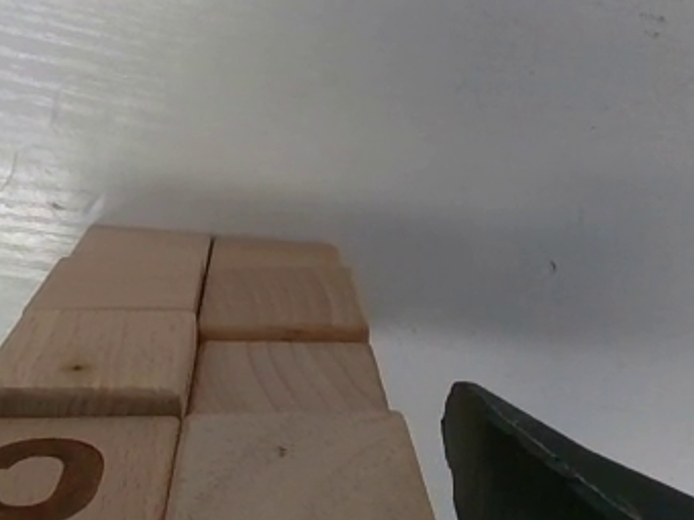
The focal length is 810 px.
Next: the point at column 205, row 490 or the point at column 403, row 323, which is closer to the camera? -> point at column 205, row 490
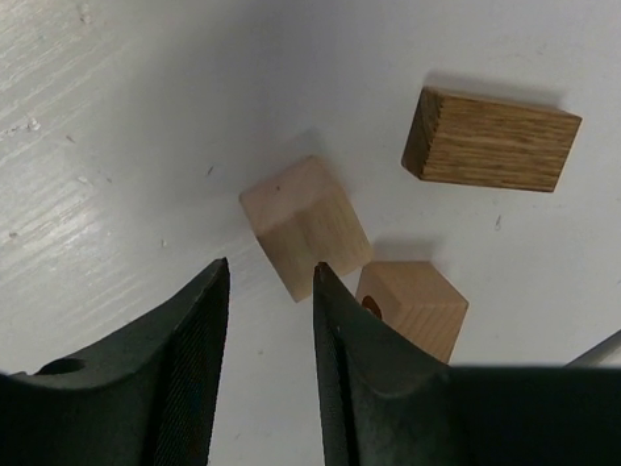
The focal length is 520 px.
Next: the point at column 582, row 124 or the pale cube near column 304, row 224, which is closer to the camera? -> pale cube near column 304, row 224
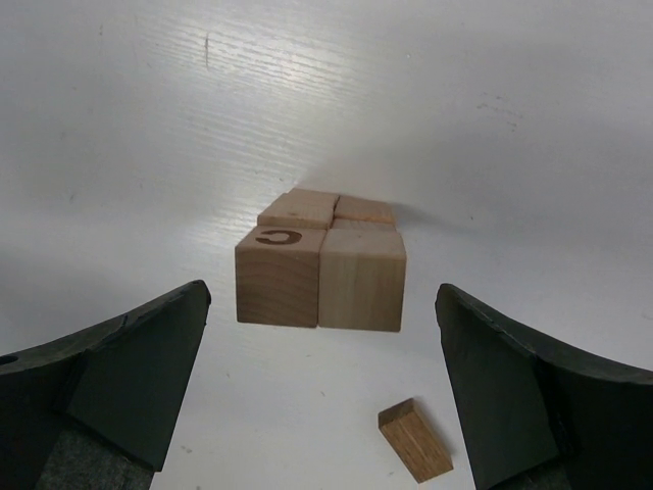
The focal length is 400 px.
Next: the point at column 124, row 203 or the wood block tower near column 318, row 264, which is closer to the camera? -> wood block tower near column 318, row 264
